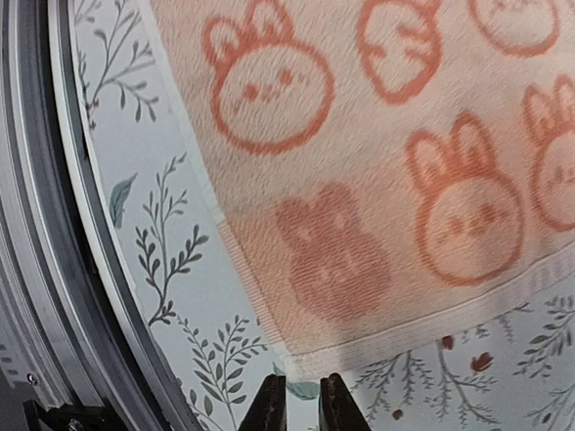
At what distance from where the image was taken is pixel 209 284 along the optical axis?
0.14 meters

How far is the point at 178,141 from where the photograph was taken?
133 millimetres

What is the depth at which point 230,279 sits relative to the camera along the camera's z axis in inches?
5.50

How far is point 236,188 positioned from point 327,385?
0.08 meters

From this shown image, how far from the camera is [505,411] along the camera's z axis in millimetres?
134

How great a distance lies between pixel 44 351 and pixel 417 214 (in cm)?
23.1

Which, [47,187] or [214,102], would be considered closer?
[214,102]

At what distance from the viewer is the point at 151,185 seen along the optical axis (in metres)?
0.14

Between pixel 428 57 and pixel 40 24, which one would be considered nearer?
pixel 428 57

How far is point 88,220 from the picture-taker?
6.13 inches

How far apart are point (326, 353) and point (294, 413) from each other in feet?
0.14

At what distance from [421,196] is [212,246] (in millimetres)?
88

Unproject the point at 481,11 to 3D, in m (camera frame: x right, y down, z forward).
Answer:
(0.083, -0.088, 0.108)

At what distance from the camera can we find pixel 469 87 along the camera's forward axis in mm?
115

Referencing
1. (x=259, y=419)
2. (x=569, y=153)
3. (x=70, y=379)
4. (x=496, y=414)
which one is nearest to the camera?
(x=259, y=419)

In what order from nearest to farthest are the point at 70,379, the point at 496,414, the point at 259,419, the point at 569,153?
the point at 259,419
the point at 569,153
the point at 496,414
the point at 70,379

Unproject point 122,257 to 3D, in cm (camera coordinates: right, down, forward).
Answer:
(-7.9, 2.0, 14.5)

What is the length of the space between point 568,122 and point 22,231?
0.29m

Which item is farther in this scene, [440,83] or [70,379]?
[70,379]

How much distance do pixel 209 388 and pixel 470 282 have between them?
0.442 ft

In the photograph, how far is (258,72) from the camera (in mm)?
125

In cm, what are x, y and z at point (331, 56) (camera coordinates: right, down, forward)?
(1.7, -6.3, 12.0)

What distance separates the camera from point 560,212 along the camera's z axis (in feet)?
0.38
